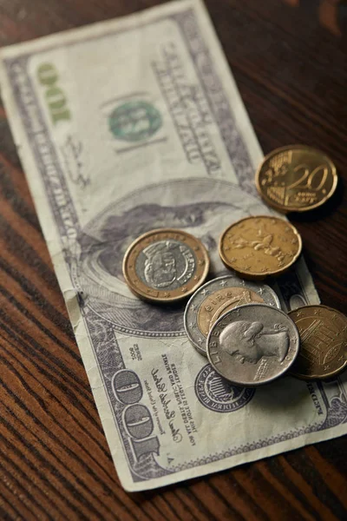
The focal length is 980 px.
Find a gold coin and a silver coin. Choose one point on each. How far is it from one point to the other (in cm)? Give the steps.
Gold coin: at (165, 265), depth ≈ 26.6 cm
Silver coin: at (221, 304), depth ≈ 25.7 cm
Gap across the image ≈ 1.8 cm
Depth gap = 26.6 - 25.7 = 0.9 cm
Total distance = √(gap across the image² + depth gap²) = √(1.8² + 0.9²) = 2.0 cm
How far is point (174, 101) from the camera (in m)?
0.298
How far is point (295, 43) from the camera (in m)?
0.304
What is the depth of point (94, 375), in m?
0.256
